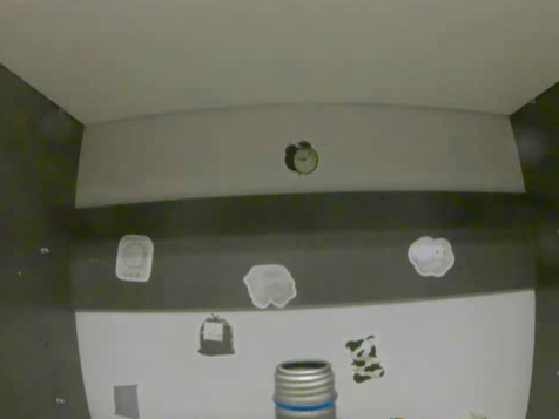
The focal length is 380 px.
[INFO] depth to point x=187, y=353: 310 millimeters
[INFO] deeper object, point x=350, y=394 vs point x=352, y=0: point x=350, y=394
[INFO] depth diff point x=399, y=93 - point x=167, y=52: 81 millimeters
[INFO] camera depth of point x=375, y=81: 329 millimeters
